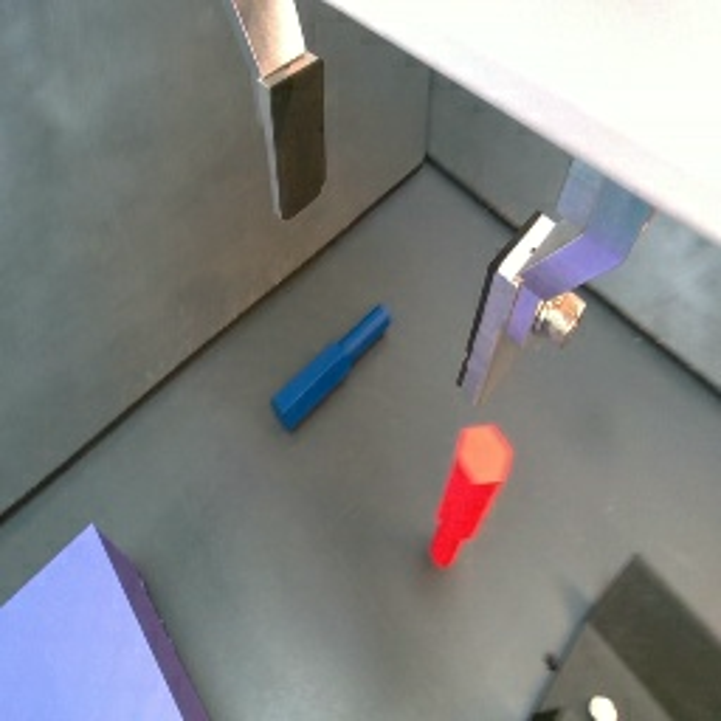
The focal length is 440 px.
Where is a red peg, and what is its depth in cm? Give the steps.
Pixel: (483, 463)
Edge pixels: (447, 491), (490, 502)
Size in pixels = √((490 - 447)² + (502 - 491)²) = 44 px
Actual size ≈ 2.0 cm
Distance from the camera = focal length × actual size / size in pixels = 440 × 2.0 / 44 = 20.0 cm
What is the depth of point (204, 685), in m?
0.238
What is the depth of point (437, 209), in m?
0.407
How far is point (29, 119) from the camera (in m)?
0.266
